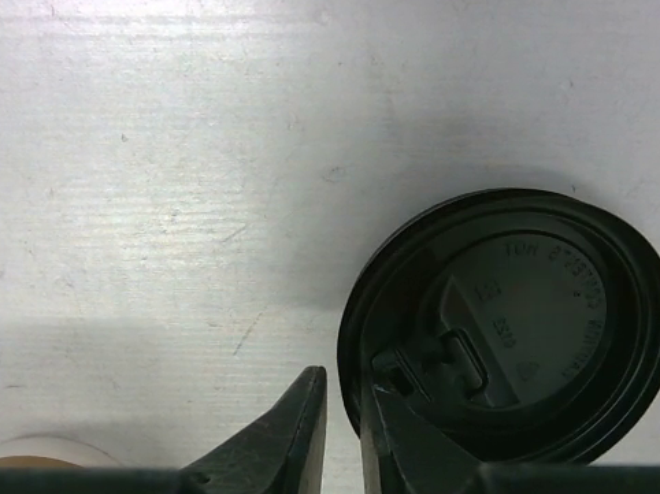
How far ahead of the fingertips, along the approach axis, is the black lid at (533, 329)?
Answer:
1.8 centimetres
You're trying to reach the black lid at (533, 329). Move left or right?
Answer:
right
